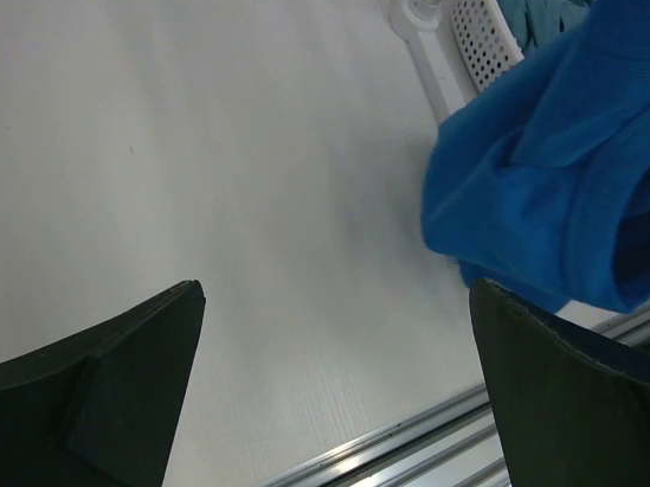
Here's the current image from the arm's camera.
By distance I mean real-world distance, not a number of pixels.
Work out how far pixel (184, 434) is from pixel (17, 55). Use a full sentence.
Between pixel (184, 434) and pixel (17, 55), the distance is 31.6 centimetres.
dist pixel (87, 196) to pixel (88, 466)? Use a full sentence.
The direct distance between pixel (87, 196) and pixel (88, 466) works out to 30.7 centimetres.
Find the basket. Give the pixel, then the depth in cm.
(476, 30), 51.8 centimetres
